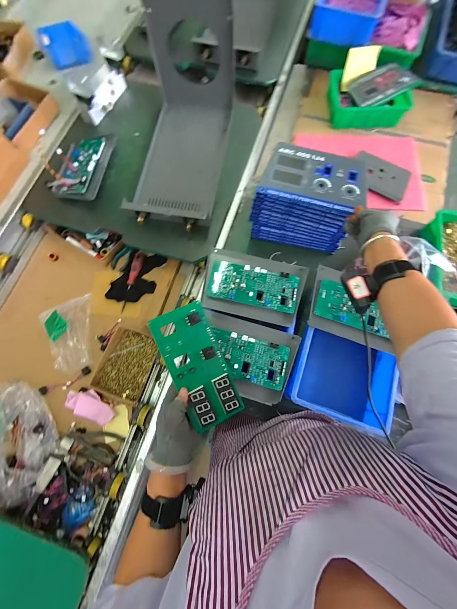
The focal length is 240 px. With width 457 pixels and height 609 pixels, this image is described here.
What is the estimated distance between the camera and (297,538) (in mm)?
200

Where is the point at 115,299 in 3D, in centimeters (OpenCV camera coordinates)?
(-33.0, -1.5, 70.4)

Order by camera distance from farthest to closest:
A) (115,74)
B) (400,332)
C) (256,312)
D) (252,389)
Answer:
(115,74), (256,312), (252,389), (400,332)

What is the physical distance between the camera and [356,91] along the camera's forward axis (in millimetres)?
799

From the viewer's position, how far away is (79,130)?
801mm

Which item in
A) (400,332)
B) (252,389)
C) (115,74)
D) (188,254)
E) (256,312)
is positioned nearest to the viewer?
(400,332)

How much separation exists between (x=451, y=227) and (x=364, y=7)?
0.83 meters

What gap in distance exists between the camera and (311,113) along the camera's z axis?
0.85 m

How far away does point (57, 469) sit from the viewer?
574mm

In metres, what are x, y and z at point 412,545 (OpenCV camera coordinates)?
(0.128, 0.168, 0.169)

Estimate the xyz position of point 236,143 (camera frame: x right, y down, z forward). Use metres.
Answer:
(0.026, -0.506, 0.762)

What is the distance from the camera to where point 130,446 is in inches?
23.22

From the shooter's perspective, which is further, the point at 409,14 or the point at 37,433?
the point at 409,14

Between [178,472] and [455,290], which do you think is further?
[455,290]

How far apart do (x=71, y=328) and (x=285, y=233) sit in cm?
62.5

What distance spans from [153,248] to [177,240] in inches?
2.97

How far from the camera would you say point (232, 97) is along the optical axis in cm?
74.7

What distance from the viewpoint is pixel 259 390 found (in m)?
0.48

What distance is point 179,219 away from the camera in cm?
65.4

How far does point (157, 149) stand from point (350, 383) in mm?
870

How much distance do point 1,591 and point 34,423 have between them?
28.9 centimetres

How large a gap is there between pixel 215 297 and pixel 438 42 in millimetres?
1100

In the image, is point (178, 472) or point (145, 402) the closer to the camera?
point (178, 472)
